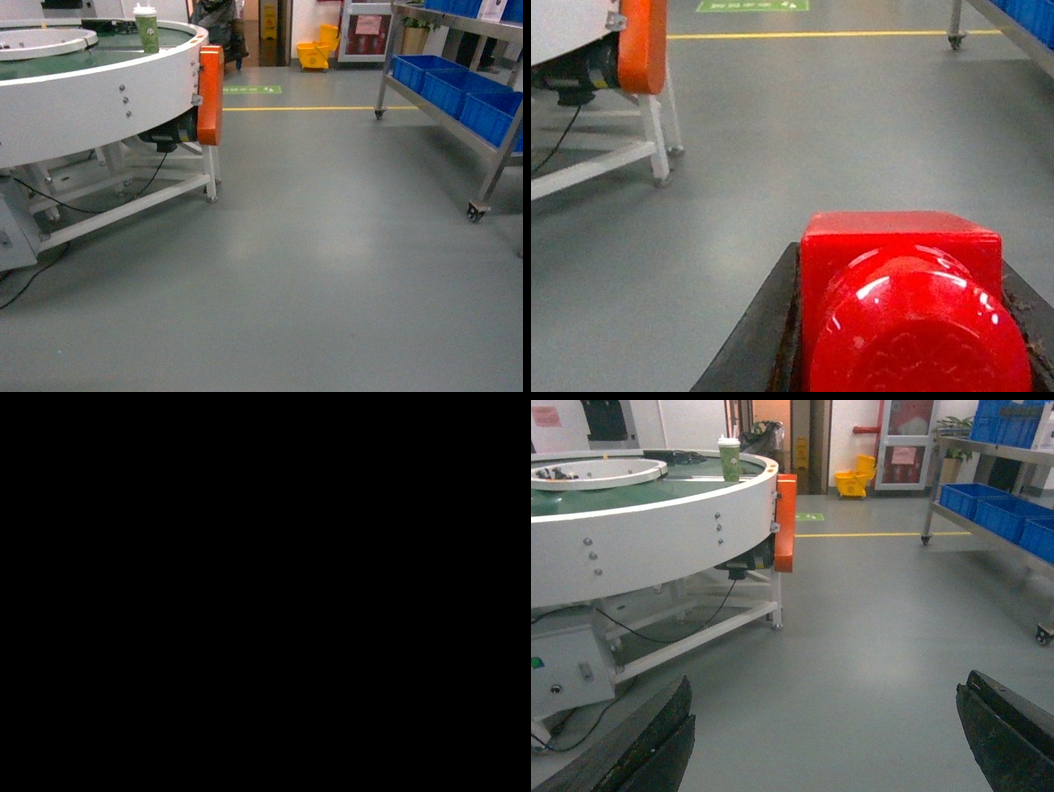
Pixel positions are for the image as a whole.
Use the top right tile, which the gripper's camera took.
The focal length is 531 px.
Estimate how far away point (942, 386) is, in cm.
6.3
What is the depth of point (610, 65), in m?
1.479
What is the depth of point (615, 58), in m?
1.478
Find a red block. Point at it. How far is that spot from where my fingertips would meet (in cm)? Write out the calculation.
Where the fingertips would meet: pixel (886, 264), depth ~ 10.1 cm
Red block: pixel (904, 334), depth ~ 6.3 cm
Forward = object depth - fingertip depth = 6.3 - 10.1 = -3.8 cm
Right of the fingertips ~ -0.1 cm
Down from the fingertips ~ 0.0 cm
Distance = sqrt(forward**2 + right**2 + down**2) = sqrt((-3.8)**2 + (-0.1)**2 + 0.0**2) = 3.8 cm
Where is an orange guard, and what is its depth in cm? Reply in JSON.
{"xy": [643, 16], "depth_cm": 146.1}
